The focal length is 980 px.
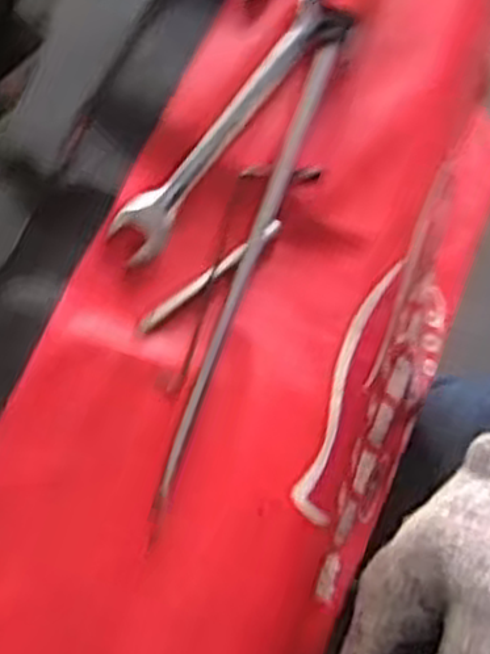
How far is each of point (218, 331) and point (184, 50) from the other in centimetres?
16.7

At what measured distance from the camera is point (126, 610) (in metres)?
0.56

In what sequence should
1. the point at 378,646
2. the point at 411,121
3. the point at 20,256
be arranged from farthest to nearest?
the point at 411,121
the point at 20,256
the point at 378,646

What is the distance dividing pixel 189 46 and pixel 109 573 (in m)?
0.30

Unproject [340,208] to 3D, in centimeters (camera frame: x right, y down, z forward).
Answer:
(5.8, -7.2, 58.9)

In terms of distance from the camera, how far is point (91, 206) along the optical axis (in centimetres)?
54.9

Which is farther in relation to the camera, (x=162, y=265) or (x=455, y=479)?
(x=162, y=265)

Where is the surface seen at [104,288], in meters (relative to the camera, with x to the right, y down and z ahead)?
(-0.079, -0.022, 0.552)

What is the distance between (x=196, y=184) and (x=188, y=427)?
140mm

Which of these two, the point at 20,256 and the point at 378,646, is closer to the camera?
the point at 378,646

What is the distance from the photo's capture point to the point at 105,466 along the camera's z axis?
55.2 cm

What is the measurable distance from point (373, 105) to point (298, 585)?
28.6 cm

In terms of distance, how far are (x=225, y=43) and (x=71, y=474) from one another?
261 millimetres

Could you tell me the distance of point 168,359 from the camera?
56.6cm

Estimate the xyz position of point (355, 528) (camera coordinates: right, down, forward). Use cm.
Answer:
(7.5, 13.5, 68.8)

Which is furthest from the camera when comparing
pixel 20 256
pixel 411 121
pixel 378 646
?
pixel 411 121

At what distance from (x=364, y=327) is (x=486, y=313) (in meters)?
0.94

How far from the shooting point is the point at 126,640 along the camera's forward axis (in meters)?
0.56

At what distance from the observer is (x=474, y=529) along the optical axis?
367 millimetres

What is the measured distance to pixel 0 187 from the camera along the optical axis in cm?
54.4

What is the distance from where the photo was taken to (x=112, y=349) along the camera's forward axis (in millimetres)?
554

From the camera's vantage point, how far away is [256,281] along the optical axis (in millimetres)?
582

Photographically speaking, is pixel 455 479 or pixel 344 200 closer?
pixel 455 479
